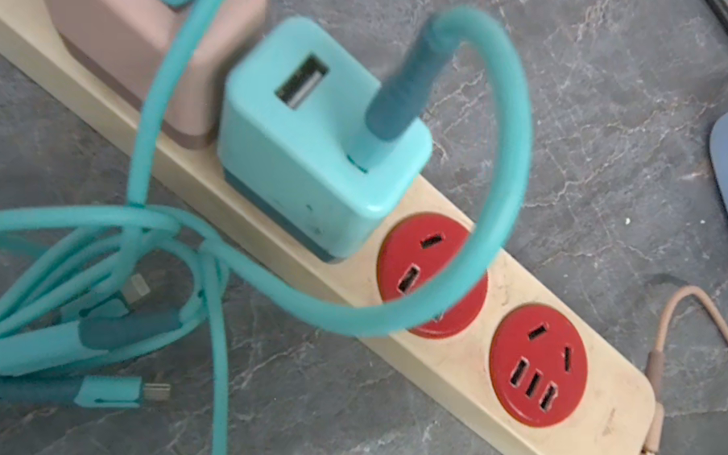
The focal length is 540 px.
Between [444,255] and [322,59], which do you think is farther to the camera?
[444,255]

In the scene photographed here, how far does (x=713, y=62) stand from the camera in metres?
0.269

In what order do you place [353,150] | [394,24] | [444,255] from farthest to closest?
[394,24], [444,255], [353,150]

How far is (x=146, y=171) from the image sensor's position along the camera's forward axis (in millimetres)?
116

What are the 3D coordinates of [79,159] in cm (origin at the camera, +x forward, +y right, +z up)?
(17.8, -8.3, 1.8)

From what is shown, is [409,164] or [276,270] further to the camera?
[276,270]

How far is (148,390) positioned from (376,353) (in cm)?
6.9

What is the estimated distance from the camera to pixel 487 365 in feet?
0.537

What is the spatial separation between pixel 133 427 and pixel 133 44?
10.2 centimetres

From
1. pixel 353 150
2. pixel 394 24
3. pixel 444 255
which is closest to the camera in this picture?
pixel 353 150

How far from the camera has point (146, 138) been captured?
112 mm

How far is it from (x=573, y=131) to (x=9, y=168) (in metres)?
0.203

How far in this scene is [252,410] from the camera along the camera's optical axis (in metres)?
0.172

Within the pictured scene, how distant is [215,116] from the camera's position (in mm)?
136

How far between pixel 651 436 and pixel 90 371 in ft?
0.597

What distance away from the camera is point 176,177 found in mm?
166

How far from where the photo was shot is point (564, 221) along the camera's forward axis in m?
0.219

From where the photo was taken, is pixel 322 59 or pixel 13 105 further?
pixel 13 105

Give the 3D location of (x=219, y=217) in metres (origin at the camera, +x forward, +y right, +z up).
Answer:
(0.173, -0.042, 0.002)

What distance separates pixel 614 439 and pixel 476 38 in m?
0.149

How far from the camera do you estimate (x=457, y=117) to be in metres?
0.217

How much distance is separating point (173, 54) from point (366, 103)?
1.43 inches

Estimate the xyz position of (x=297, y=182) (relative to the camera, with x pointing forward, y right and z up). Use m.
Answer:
(0.118, -0.013, 0.009)
